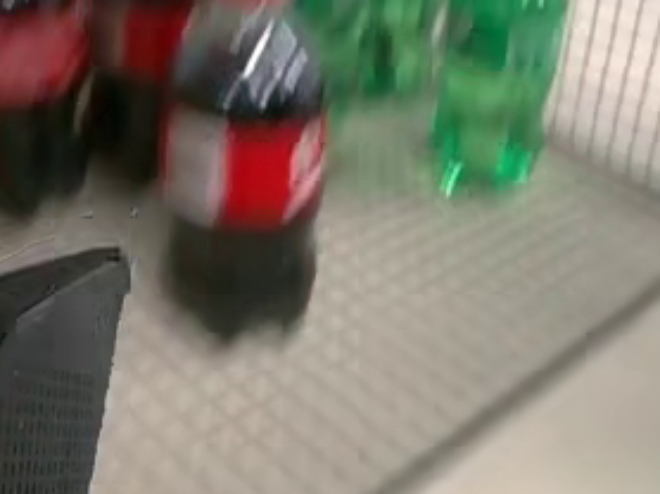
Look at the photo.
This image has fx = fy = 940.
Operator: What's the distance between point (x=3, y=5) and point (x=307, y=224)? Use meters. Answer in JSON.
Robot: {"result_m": 0.141}
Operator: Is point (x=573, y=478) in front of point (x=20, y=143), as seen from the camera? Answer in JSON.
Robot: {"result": true}
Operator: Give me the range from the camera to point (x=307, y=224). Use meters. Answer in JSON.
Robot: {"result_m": 0.341}
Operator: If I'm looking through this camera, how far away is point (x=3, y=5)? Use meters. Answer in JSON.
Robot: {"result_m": 0.348}
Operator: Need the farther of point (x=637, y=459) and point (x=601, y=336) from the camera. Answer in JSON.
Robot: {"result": "point (x=601, y=336)"}
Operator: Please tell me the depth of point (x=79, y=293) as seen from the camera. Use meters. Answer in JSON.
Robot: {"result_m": 0.088}
